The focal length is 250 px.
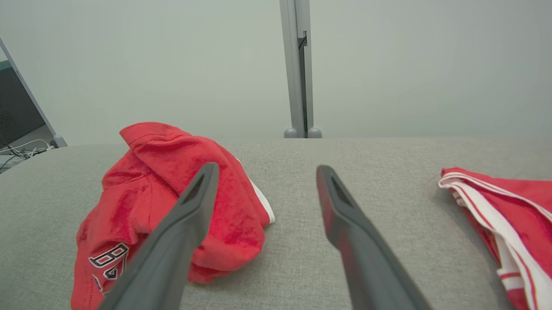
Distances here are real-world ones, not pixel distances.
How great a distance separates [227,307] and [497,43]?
2.312ft

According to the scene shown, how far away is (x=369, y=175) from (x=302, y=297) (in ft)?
0.58

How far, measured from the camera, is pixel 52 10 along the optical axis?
698mm

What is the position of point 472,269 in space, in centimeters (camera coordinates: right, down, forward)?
(15.8, 9.3, 19.8)

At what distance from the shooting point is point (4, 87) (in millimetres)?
1672

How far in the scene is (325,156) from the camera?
375mm

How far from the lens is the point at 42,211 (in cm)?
33.1

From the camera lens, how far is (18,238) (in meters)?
0.29

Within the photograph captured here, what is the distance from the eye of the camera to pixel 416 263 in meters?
0.21

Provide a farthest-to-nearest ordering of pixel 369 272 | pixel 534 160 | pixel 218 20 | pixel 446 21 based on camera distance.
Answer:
pixel 218 20
pixel 446 21
pixel 534 160
pixel 369 272

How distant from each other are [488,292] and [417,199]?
0.10m

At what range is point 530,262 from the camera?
17.0 centimetres

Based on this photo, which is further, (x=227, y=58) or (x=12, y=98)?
(x=12, y=98)

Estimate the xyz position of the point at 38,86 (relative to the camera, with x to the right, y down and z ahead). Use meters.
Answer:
(-0.871, -0.253, 0.868)

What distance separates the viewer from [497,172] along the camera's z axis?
301mm

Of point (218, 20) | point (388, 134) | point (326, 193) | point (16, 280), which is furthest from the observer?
point (388, 134)

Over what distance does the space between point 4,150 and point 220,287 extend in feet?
7.49

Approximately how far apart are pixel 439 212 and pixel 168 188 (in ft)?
0.84

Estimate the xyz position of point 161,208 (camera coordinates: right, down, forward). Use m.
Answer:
(-0.085, 0.039, 0.184)

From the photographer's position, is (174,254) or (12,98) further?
(12,98)

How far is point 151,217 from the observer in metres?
0.17

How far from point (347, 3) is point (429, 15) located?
6.80 inches

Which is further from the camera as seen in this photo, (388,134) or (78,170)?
(388,134)
